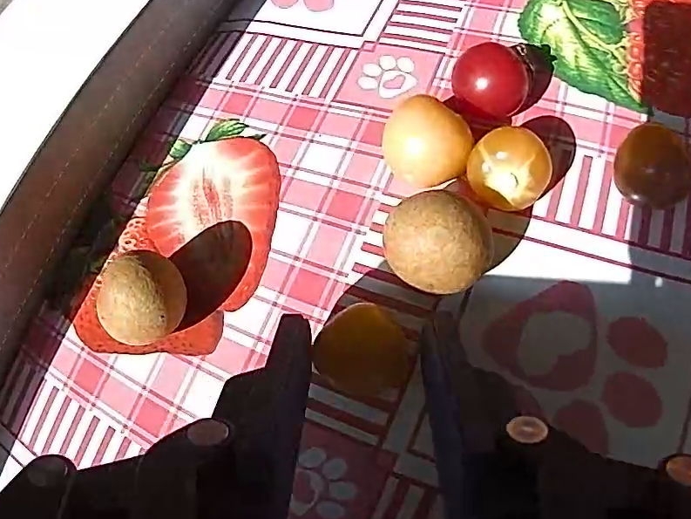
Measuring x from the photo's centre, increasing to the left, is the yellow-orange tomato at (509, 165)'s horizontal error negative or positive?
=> Negative.
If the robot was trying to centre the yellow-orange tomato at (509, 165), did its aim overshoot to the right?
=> No.
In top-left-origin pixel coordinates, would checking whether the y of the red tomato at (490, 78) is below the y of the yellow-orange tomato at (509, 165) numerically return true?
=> Yes.
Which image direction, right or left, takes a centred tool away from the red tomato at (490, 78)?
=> Left.
